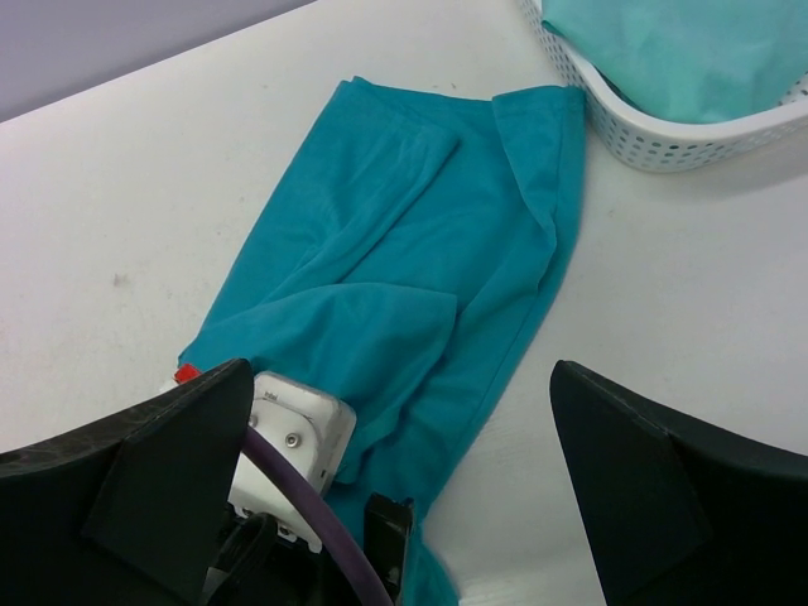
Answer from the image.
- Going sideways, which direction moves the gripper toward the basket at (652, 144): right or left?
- Right
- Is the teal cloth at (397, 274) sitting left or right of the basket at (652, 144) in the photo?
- Left
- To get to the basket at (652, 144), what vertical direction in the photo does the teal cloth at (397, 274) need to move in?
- Up
